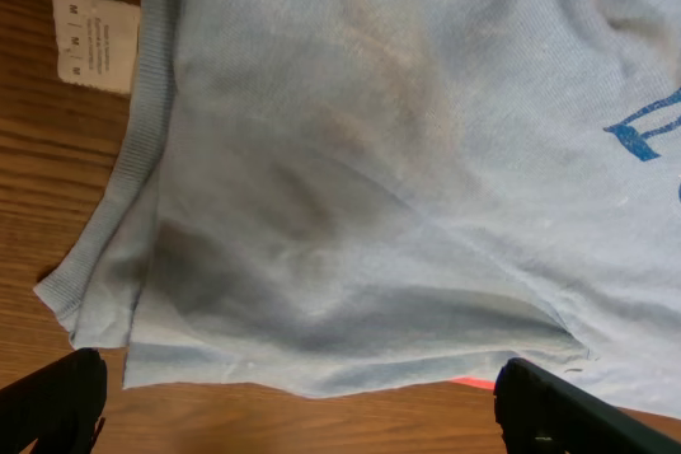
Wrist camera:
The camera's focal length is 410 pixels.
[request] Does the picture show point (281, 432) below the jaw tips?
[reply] Yes.
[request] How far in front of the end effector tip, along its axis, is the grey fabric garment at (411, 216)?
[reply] Around 85 mm forward.
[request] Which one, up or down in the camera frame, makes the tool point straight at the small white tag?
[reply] Up from the camera's view.
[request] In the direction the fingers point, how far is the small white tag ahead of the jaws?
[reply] Looks like 65 mm.
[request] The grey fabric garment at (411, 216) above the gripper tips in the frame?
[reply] Yes.
